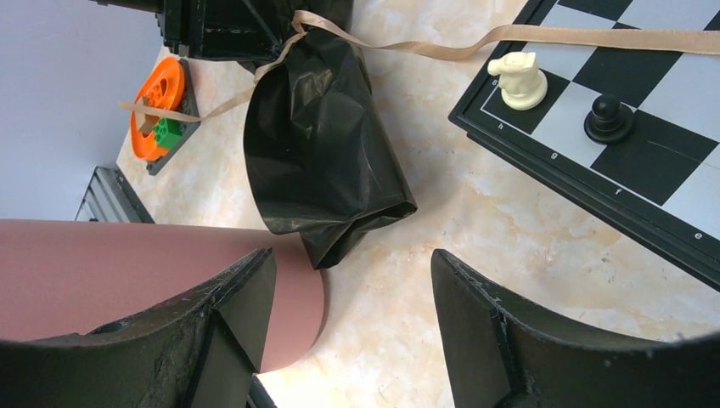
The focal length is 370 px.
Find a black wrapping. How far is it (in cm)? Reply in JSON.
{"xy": [331, 191], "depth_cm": 25.4}
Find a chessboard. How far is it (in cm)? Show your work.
Pixel: (644, 180)
Opposite edges: (581, 206), (676, 53)
Size in the image = sqrt((676 - 581)^2 + (206 - 53)^2) = 180 px
Real size: about 8.5 cm
Distance from the camera = focal length * real size / size in the image = 370 * 8.5 / 180 = 17.5 cm
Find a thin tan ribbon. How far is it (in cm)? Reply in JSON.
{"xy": [653, 40], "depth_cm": 18.0}
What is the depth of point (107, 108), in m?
0.65
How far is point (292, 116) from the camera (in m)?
0.31
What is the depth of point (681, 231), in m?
0.16
